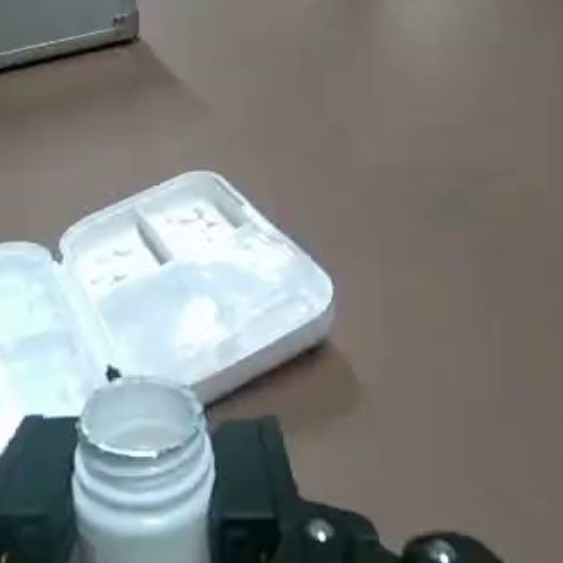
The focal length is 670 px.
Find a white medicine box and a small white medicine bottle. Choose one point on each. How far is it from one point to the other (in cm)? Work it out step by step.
White medicine box: pixel (76, 321), depth ≈ 23.4 cm
Small white medicine bottle: pixel (138, 510), depth ≈ 11.6 cm
Offset across the image ≈ 3.6 cm
Depth offset = 23.4 - 11.6 = 11.8 cm
Total distance = √(offset across the image² + depth offset²) = √(3.6² + 11.8²) = 12.3 cm
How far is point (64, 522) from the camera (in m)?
0.114
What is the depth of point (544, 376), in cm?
20.9
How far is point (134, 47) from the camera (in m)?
0.510
